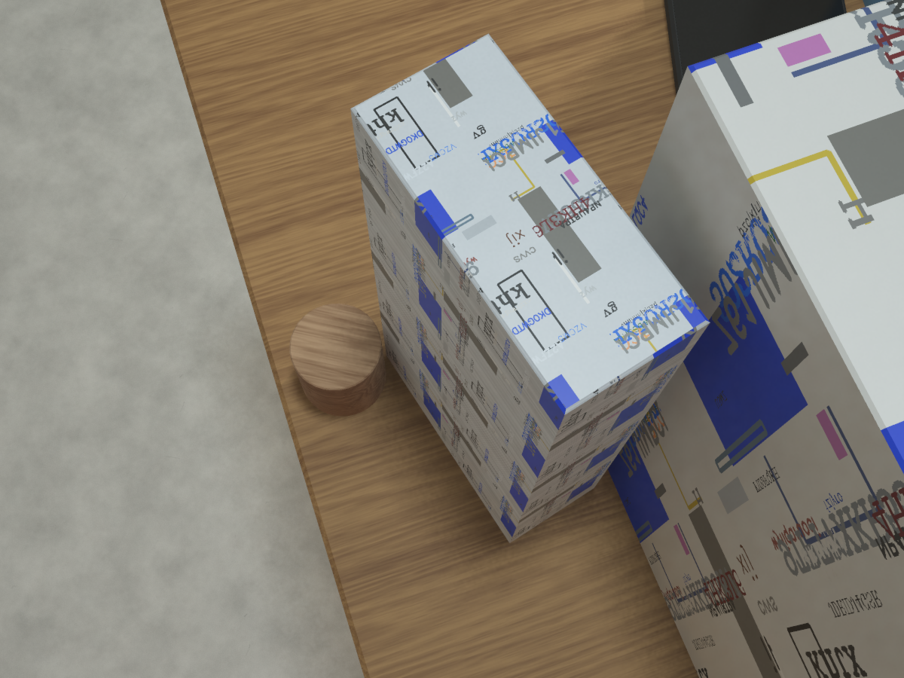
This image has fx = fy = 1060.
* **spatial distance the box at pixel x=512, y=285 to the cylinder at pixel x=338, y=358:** 0.156 m.
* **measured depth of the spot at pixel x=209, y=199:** 1.365 m.
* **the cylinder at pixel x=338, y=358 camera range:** 0.372 m.
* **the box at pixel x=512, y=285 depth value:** 0.227 m.
